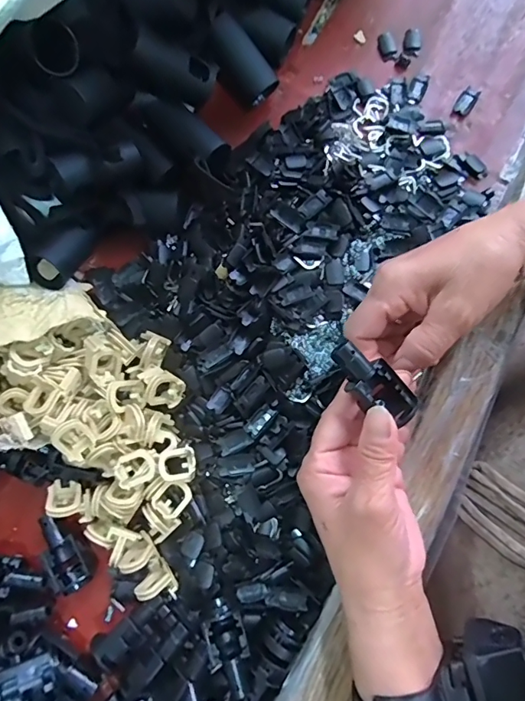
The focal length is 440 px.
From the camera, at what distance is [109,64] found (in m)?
0.30

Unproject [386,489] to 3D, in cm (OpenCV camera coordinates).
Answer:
(6.3, 7.1, 22.3)

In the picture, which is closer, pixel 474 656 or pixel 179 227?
pixel 474 656

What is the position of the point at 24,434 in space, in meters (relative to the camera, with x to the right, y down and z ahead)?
(-0.154, 0.054, 0.285)

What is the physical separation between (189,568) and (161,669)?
58 millimetres

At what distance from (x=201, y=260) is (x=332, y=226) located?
9.9cm

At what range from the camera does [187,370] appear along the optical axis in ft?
1.01

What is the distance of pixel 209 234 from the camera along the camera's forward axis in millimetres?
332

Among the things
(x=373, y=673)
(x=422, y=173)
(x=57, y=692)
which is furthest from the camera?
(x=422, y=173)

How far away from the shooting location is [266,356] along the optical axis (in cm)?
30.6

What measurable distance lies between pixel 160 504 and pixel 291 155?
0.901 feet

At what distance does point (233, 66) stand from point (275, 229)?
13.9 centimetres

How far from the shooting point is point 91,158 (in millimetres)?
296

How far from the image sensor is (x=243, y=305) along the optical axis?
1.004 feet

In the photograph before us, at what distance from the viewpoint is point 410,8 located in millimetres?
377

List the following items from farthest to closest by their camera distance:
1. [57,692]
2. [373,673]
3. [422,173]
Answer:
1. [422,173]
2. [57,692]
3. [373,673]

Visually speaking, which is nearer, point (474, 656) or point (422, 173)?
point (474, 656)

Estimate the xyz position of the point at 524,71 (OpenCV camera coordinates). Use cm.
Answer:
(21.3, -22.7, 36.0)

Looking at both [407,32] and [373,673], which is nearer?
[373,673]

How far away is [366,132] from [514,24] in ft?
0.52

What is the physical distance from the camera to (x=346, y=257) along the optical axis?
32.7cm

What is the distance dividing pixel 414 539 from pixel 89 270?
301 mm

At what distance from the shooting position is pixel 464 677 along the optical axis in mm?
231
